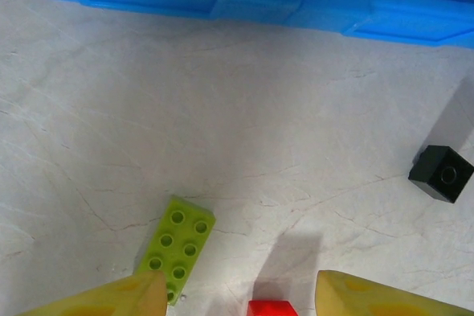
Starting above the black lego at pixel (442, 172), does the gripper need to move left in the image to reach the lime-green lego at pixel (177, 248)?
Yes

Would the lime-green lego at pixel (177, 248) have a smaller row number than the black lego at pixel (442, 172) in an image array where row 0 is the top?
No

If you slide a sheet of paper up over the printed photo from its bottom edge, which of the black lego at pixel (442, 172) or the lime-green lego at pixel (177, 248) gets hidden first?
The lime-green lego

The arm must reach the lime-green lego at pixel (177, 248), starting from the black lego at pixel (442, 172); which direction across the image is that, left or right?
Left

